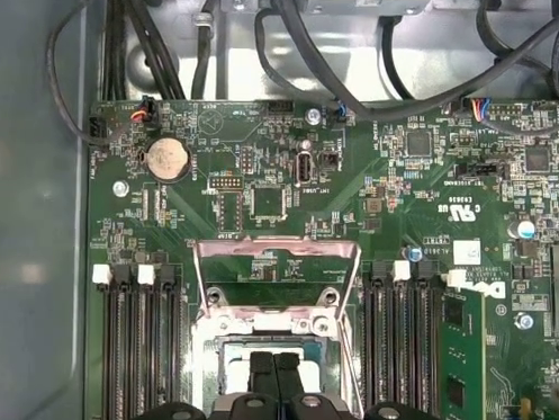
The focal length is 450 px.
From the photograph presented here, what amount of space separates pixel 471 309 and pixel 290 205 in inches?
3.55

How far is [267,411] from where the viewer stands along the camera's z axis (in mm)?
107

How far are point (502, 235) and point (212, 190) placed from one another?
0.142 m

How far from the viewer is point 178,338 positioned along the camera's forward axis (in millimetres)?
210

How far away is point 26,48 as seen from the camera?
0.157 meters

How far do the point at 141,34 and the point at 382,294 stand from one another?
0.585 ft

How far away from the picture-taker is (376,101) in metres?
0.223

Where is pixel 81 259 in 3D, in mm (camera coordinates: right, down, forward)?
(-95, 24, 208)

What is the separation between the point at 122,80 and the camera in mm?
230

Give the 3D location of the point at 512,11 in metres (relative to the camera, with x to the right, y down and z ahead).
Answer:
(0.124, -0.106, 0.243)

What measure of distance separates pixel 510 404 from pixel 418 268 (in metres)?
0.084

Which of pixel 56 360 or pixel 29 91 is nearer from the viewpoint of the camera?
pixel 29 91

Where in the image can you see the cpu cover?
(240, 248)

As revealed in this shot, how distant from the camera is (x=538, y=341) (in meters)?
0.222

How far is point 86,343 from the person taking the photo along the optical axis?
0.686 ft

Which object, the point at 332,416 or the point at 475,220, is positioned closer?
the point at 332,416

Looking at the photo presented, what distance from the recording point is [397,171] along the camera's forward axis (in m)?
0.222
